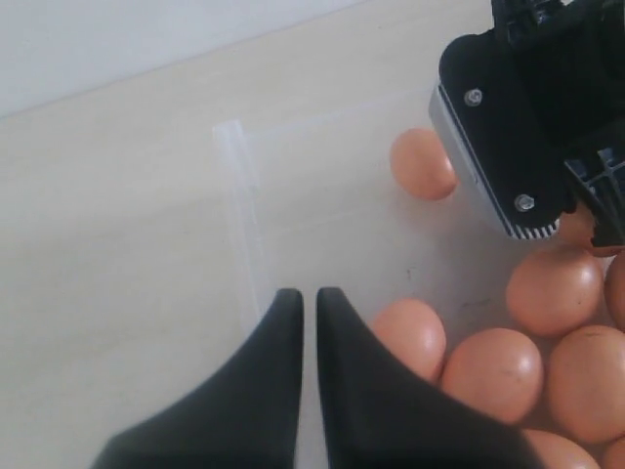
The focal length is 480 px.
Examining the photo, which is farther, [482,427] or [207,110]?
[207,110]

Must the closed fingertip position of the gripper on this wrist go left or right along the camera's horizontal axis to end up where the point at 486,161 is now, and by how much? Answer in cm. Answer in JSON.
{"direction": "right", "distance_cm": 6.6}

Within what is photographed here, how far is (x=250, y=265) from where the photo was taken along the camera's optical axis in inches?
13.40

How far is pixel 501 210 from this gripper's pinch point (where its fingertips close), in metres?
0.104

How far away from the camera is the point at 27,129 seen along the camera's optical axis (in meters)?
0.485

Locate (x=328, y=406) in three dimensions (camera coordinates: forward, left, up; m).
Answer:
(0.090, -0.003, -0.036)

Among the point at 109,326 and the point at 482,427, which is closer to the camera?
the point at 482,427

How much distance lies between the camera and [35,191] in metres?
0.428

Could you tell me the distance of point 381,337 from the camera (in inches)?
9.91

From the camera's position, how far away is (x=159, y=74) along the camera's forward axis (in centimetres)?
49.7

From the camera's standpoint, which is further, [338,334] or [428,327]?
[428,327]

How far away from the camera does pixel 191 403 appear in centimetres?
6.5

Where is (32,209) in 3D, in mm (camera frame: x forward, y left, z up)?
(416, 238, 3)

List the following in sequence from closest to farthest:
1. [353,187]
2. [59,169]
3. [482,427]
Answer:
[482,427] < [353,187] < [59,169]

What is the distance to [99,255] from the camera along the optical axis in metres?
0.372

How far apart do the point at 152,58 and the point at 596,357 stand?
455mm

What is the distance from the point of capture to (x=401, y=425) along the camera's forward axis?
0.197 ft

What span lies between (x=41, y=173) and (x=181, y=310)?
0.218 m

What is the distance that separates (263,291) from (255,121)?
0.171 metres

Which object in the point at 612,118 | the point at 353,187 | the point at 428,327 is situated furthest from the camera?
the point at 353,187

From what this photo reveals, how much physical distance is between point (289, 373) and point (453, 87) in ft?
0.462

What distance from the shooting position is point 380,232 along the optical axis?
13.23 inches

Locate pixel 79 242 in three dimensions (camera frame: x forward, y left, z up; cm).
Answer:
(38.4, 18.3, -2.4)

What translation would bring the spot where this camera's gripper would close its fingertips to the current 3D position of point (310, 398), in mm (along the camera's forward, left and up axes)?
(162, 2, -76)

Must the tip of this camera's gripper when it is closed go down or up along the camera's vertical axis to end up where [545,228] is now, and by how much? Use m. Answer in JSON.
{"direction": "up", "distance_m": 0.026}

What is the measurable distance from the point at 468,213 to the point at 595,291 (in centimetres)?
10.3

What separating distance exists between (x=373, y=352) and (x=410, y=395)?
0.051 feet
